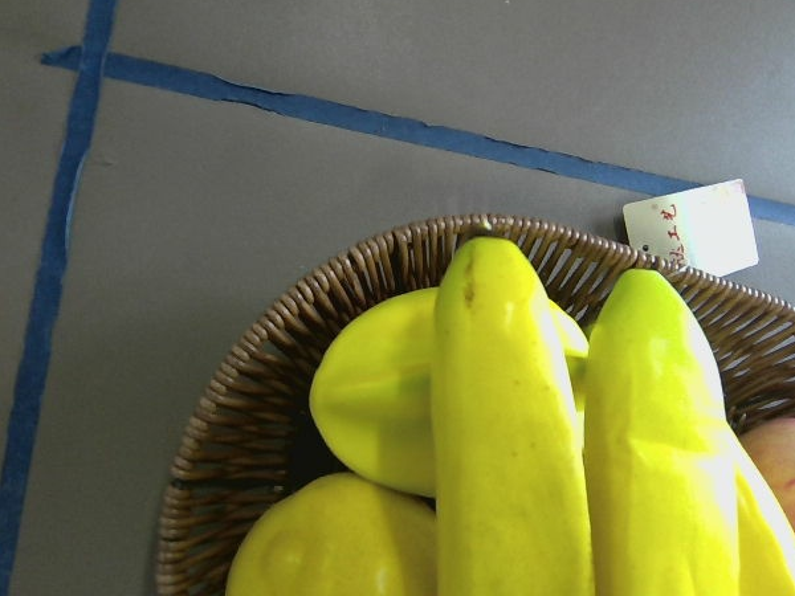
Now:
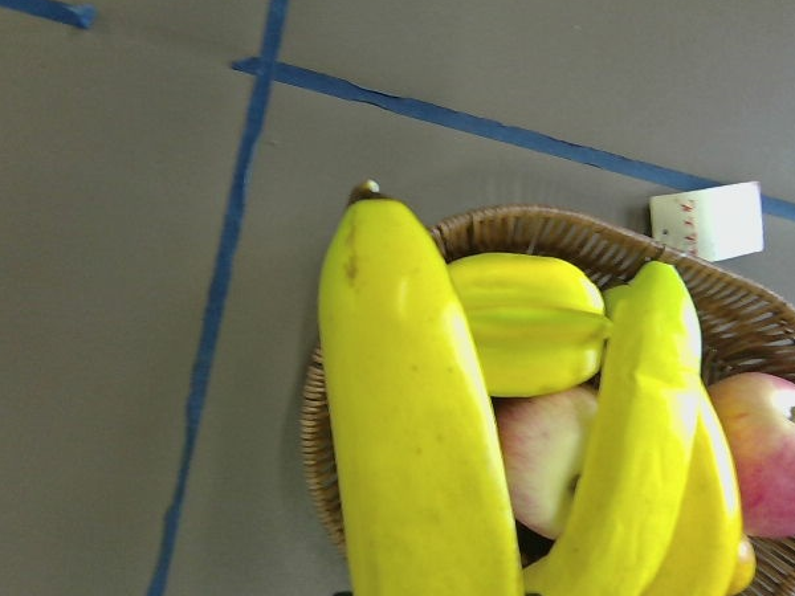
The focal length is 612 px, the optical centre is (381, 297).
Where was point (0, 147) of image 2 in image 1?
out of view
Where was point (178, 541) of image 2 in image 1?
out of view
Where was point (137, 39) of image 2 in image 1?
out of view
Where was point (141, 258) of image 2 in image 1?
out of view
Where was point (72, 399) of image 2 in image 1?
out of view
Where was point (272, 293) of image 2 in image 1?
out of view
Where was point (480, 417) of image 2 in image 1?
moved
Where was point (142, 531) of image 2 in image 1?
out of view
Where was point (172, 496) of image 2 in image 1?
out of view
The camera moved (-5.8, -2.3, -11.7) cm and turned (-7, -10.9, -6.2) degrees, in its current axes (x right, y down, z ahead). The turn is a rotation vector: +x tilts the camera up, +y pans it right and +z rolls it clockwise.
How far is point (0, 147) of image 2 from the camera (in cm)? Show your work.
Match in image 1: out of view, so can't triangulate
Depth ≈ 34.7 cm
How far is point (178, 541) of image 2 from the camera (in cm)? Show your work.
Match in image 1: out of view, so can't triangulate
Depth ≈ 37.7 cm
